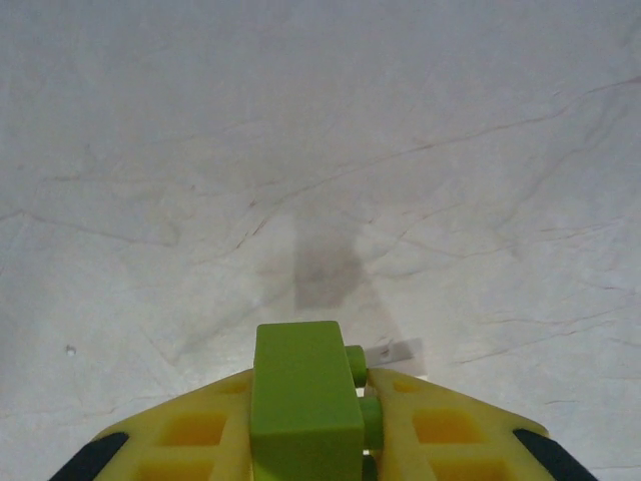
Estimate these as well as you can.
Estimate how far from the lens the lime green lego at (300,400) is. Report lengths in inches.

2.8 inches

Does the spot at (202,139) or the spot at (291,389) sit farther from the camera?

The spot at (202,139)

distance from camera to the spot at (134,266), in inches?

6.4 inches

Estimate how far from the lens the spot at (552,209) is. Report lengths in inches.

6.8 inches

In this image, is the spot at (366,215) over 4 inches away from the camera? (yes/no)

Yes

